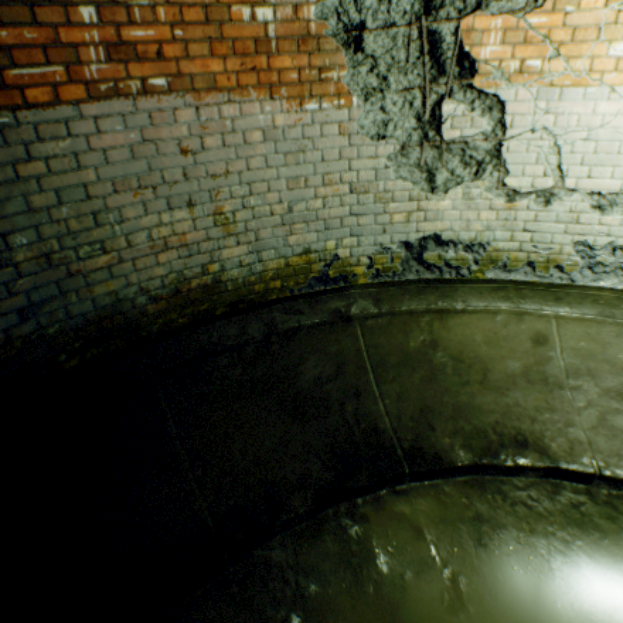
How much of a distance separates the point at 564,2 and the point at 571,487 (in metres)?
3.18

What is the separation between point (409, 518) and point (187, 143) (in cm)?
281

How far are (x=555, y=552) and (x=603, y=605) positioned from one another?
308 millimetres

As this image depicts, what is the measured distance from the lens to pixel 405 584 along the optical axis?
254cm

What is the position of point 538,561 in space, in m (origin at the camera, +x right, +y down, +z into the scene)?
(1.30, 1.41, 2.58)

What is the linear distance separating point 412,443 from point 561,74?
2.80 metres

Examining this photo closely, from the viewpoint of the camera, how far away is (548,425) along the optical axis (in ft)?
10.6

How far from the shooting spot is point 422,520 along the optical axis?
2847mm

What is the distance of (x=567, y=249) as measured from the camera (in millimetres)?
3656

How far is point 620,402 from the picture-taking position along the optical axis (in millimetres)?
3303

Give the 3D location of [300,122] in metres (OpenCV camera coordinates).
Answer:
(-0.07, -1.37, 3.20)

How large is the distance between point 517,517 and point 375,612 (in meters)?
1.06

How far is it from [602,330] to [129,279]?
3720 millimetres

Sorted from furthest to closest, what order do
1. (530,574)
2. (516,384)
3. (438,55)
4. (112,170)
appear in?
(516,384), (438,55), (112,170), (530,574)

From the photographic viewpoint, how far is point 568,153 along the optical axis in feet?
10.8

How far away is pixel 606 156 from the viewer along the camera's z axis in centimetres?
322

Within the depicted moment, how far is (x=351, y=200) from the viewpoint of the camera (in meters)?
3.61

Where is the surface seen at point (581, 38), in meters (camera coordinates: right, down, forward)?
(1.82, -1.84, 2.88)

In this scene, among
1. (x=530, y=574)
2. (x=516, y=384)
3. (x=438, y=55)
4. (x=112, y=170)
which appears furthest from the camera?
(x=516, y=384)

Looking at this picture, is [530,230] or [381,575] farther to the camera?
[530,230]

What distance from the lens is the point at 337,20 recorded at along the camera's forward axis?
2.90 m

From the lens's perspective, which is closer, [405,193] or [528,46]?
[528,46]

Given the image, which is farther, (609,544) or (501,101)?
(501,101)
